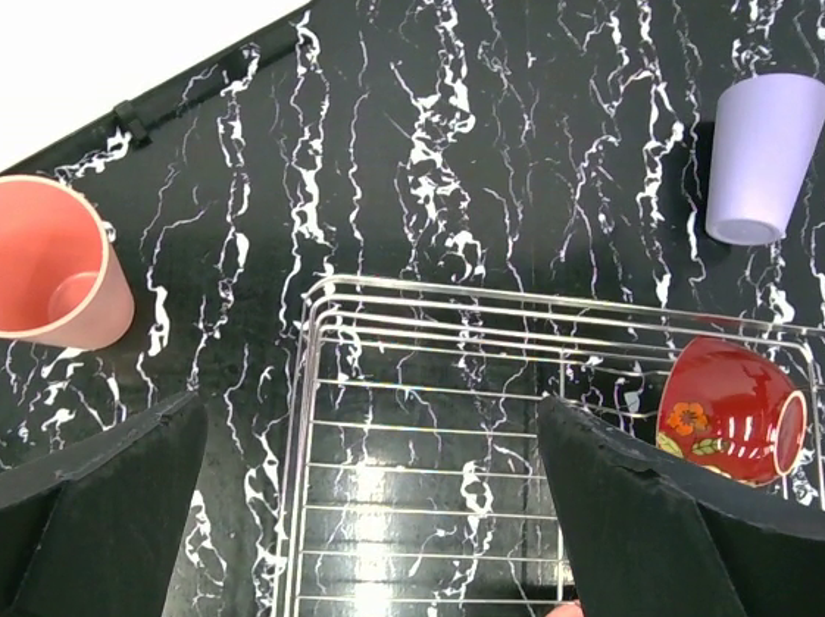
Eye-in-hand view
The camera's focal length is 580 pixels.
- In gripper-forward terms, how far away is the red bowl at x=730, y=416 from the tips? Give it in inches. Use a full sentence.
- The gripper's remaining advance to be level with the red bowl at x=730, y=416 is 4.8 inches.
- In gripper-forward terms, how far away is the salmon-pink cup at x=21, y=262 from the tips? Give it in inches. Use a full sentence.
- The gripper's remaining advance to be level with the salmon-pink cup at x=21, y=262 is 7.4 inches.
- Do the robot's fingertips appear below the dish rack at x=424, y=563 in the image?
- No.
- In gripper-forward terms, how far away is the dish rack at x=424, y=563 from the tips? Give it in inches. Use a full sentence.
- The gripper's remaining advance to be level with the dish rack at x=424, y=563 is 2.7 inches.
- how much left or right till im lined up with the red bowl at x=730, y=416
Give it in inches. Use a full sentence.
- The side-to-side move that centers the gripper on the red bowl at x=730, y=416 is 9.1 inches right.
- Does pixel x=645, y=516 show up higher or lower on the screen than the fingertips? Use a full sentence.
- In the picture, pixel x=645, y=516 appears lower than the fingertips.
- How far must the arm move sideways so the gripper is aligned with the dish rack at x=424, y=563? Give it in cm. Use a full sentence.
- The horizontal offset in the image from the tool tip to the dish rack at x=424, y=563 is 3.4 centimeters right.
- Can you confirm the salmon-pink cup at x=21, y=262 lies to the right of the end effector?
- No.
